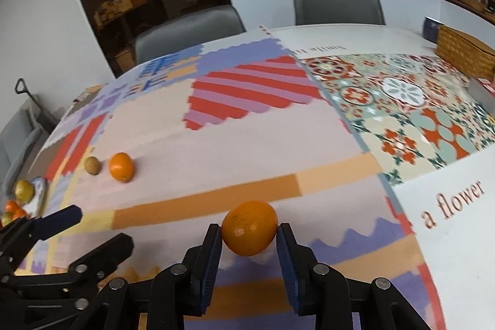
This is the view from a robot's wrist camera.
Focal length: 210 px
**Question:** From the camera's viewpoint, would 'go right of the small orange at (x=248, y=228)' be a good hint for finding the small speckled tan fruit at (x=92, y=164)?
(A) no
(B) yes
**Answer:** A

**Question:** Which half of the picture (left or right) would you mask so that the small speckled tan fruit at (x=92, y=164) disappears?
(A) left
(B) right
**Answer:** A

